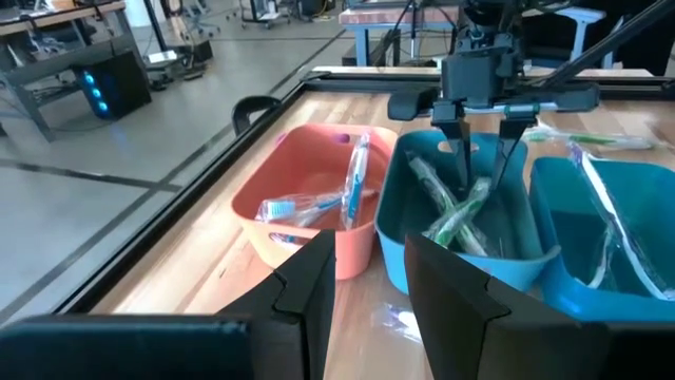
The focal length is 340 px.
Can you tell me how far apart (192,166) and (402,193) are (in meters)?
2.393

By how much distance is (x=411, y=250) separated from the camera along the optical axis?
9.6 centimetres

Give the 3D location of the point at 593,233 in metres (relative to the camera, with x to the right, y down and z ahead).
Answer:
(0.279, 0.045, 0.372)

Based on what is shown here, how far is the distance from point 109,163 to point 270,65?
8.122ft

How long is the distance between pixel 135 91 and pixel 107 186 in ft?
5.211

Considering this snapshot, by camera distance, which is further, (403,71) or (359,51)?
(359,51)

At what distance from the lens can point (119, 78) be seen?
10.975 feet

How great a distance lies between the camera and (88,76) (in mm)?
3142

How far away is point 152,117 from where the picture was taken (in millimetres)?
3351

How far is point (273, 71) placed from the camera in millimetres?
4275

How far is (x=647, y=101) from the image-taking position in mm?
622

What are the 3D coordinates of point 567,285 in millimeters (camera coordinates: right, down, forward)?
(181, 74, 269)

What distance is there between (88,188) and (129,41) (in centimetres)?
198.3

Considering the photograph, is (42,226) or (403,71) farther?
(42,226)

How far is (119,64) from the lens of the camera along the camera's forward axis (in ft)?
10.879

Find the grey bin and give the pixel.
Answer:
(406, 228)

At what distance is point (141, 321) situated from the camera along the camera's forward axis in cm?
3.5

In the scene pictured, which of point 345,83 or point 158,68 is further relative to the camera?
point 158,68
